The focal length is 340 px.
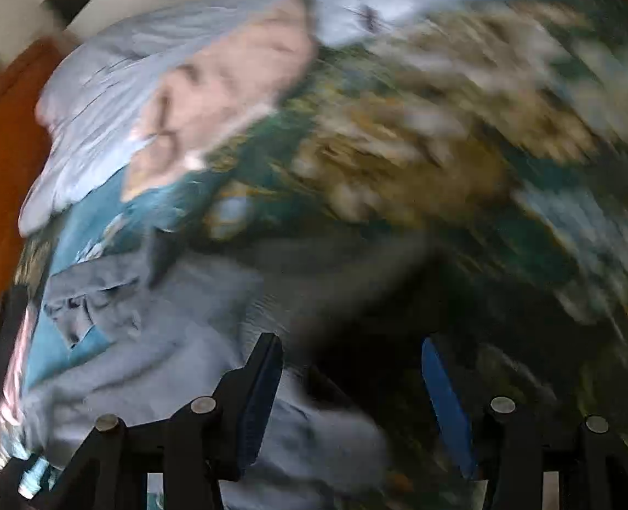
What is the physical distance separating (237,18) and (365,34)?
0.56m

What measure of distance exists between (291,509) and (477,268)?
0.22 m

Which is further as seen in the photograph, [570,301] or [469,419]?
[570,301]

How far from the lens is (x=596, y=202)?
189 millimetres

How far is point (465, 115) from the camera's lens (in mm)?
292

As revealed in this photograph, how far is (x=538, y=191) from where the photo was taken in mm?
220

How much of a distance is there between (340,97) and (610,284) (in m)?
0.37

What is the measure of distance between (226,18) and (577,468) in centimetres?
115.5

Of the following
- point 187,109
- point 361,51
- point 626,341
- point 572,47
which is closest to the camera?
point 626,341

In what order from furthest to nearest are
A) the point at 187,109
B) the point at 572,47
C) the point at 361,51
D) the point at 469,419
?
the point at 187,109
the point at 361,51
the point at 572,47
the point at 469,419

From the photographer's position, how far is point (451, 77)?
12.92 inches

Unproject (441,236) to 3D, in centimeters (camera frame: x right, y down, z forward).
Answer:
(9.7, -1.4, 24.4)

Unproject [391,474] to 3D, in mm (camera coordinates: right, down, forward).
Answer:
(47, 143, 180)

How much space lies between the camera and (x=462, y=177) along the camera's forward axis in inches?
10.26

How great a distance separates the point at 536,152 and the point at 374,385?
0.776 ft

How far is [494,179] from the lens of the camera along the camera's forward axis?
0.801 ft

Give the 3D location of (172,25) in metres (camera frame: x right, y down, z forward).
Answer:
(-0.520, -0.794, 0.898)

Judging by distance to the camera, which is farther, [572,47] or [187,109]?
[187,109]

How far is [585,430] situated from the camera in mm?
54

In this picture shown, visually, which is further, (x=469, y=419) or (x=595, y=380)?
(x=595, y=380)

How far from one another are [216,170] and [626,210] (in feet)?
1.57

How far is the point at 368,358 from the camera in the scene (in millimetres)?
226

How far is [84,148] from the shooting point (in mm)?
765
